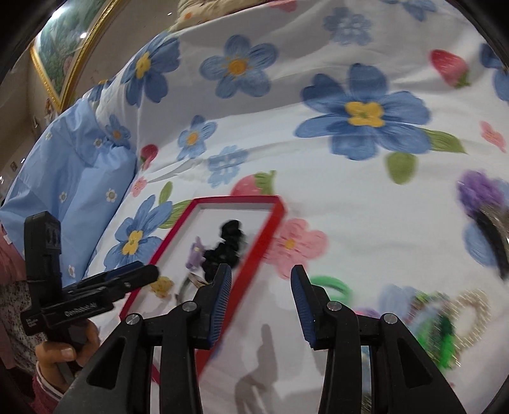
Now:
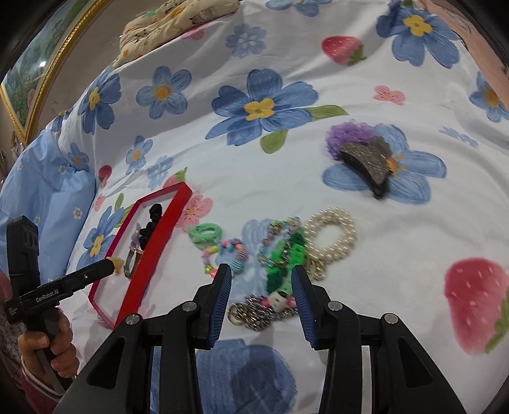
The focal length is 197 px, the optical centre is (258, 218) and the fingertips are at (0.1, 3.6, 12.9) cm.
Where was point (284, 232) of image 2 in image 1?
[429, 310]
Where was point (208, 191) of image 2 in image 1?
[316, 217]
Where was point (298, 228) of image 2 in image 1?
[446, 309]
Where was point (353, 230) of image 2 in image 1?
[489, 319]
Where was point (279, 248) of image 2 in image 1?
[425, 332]
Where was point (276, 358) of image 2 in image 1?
out of view
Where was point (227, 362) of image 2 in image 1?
out of view
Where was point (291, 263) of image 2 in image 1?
[441, 356]
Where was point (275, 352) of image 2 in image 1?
out of view
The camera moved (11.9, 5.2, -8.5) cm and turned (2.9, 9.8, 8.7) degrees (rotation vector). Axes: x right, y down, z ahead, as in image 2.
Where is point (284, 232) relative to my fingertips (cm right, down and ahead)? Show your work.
In image 1: (429, 310)
Lens distortion: too large to triangulate
Depth by eye ≈ 22.1 cm
Right of the camera = (x - centre x) * depth / focal length = (284 - 258) * 22.1 / 197 = 2.9 cm
Down from the camera = (y - centre y) * depth / focal length = (232 - 218) * 22.1 / 197 = 1.6 cm
From the fingertips = (right, down, depth) - fingertips = (2.9, 1.6, 22.1) - (0.1, 3.6, 12.9) = (2.8, -2.0, 9.2) cm
Is that point where the fingertips would close? no
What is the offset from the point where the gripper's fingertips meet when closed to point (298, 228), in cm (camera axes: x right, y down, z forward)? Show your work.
In image 1: (446, 309)
Lens distortion: too large to triangulate
Depth by eye ≈ 20.8 cm
Right of the camera = (x - centre x) * depth / focal length = (298 - 258) * 20.8 / 197 = 4.2 cm
Down from the camera = (y - centre y) * depth / focal length = (228 - 218) * 20.8 / 197 = 1.1 cm
From the fingertips = (right, down, depth) - fingertips = (4.2, 1.1, 20.8) - (0.1, 3.6, 12.9) = (4.1, -2.5, 7.9) cm
Is that point where the fingertips would close? no
